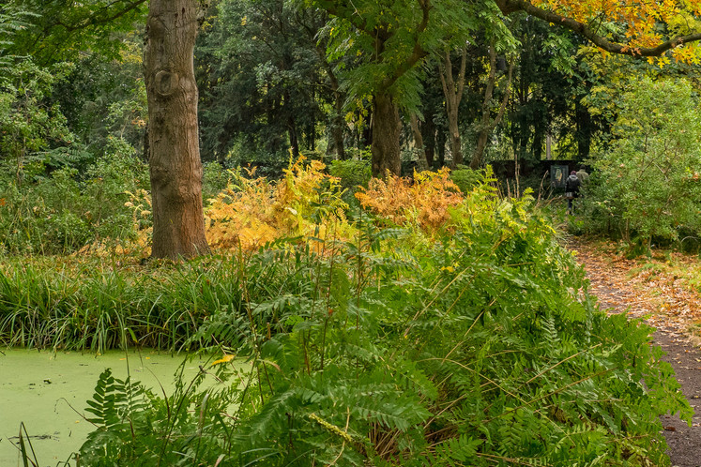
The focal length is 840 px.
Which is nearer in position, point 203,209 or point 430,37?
point 203,209

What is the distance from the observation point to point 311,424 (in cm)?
258

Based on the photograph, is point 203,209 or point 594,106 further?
point 594,106

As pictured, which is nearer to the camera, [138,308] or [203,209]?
[138,308]

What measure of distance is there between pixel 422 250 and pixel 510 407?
118 centimetres

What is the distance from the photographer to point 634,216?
11.0 meters

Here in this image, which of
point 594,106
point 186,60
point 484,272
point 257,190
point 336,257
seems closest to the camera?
point 484,272

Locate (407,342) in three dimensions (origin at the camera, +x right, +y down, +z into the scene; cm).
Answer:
(23, 42, 335)

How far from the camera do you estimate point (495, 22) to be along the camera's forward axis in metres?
11.9

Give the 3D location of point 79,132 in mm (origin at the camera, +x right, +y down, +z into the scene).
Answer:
(-5539, -2107, 17514)

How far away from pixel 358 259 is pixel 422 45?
302 inches

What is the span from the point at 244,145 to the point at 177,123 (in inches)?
630

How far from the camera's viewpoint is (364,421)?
272 centimetres

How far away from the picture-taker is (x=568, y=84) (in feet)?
60.2

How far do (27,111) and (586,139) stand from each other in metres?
12.5

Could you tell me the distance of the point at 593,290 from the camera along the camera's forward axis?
8628 mm

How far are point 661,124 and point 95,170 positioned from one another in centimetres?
844

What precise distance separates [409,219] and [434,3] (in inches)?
169

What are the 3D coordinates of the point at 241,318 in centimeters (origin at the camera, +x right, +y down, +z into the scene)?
(-43, 33, 348)

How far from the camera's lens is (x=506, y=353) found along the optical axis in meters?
3.44

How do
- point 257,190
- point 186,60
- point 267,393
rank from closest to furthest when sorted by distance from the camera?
point 267,393 → point 186,60 → point 257,190

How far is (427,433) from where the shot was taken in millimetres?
3414

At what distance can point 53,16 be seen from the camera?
10.8m
